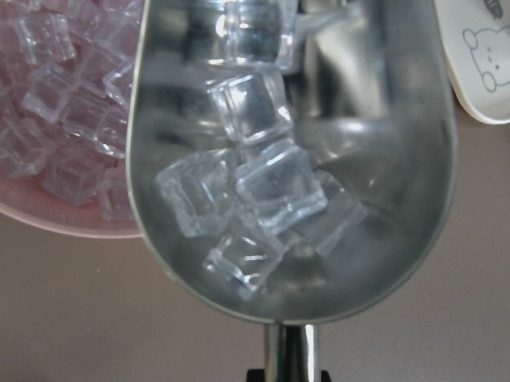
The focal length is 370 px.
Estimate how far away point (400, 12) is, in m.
0.122
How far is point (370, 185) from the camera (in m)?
0.128
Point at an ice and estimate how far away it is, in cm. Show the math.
Position in the image: (276, 186)
Edge pixels: (260, 153), (298, 221)
Span in pixels = √((298 − 260)² + (221 − 153)²) = 78 px
True span ≈ 2.6 cm
Depth = focal length × true span / span in pixels = 370 × 2.6 / 78 = 12.3 cm
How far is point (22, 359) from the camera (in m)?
0.241
